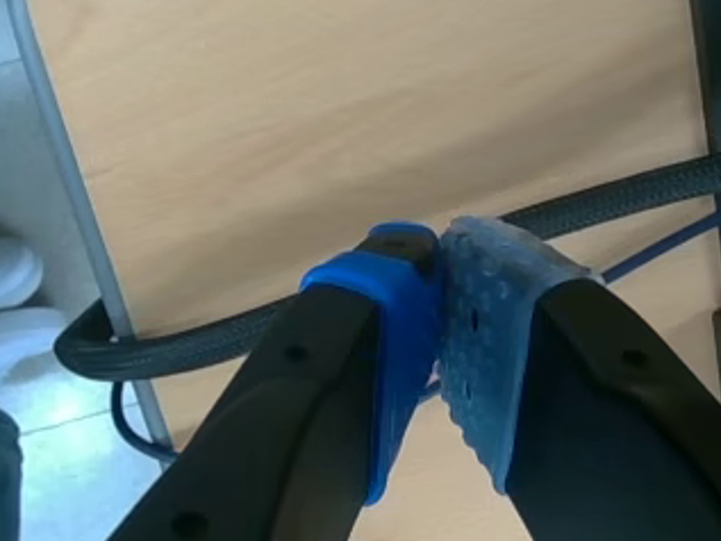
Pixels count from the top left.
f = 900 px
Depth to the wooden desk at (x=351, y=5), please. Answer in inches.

12.2

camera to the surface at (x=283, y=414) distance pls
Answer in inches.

3.3

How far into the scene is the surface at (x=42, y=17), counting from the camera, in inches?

11.9

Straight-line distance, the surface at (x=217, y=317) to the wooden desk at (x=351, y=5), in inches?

4.9

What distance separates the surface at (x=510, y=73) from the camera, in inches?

12.7

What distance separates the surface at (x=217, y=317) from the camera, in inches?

13.4

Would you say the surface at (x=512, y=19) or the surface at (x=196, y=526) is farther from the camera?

surface at (x=512, y=19)

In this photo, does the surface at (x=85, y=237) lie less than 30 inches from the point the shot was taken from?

yes

